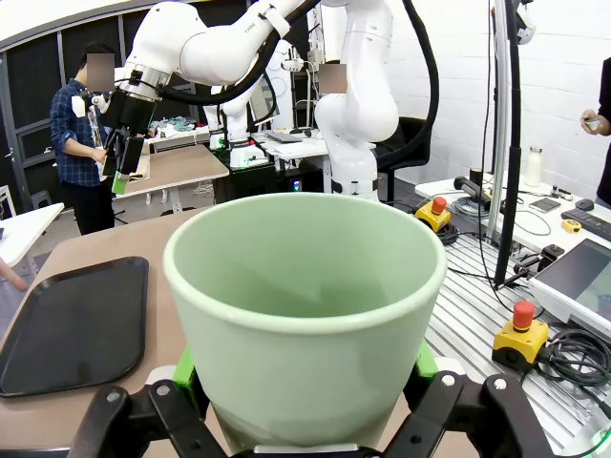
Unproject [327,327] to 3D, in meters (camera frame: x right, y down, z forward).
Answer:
(0.005, 0.018, 0.067)

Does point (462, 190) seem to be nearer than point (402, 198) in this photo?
Yes

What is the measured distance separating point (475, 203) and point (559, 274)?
42.1cm

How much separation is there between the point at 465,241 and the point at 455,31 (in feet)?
8.271

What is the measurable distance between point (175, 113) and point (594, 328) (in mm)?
4851

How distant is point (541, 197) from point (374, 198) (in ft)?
2.336

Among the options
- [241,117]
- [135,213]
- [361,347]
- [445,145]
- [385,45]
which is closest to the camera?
[361,347]

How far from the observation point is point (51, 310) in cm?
48.8

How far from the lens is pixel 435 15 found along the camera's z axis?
2.572 m

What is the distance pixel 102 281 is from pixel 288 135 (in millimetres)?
2040

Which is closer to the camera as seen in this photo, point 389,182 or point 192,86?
point 389,182

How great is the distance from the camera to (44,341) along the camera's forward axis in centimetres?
41.1

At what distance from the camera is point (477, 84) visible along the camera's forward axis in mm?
2442

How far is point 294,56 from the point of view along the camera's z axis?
281.9cm

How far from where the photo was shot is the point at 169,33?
46.3cm

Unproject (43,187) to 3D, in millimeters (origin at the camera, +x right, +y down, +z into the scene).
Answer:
(-3710, -693, 3900)

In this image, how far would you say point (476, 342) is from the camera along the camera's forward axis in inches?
21.89

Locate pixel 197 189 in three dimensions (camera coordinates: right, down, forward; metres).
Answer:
(-1.071, -0.468, 3.335)

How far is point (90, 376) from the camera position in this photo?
13.90 inches

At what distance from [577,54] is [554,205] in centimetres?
155.4

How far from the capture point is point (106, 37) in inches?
139.31

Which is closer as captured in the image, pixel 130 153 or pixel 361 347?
pixel 361 347

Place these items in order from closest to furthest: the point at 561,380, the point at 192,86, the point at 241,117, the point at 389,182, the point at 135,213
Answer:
the point at 561,380 < the point at 241,117 < the point at 389,182 < the point at 135,213 < the point at 192,86
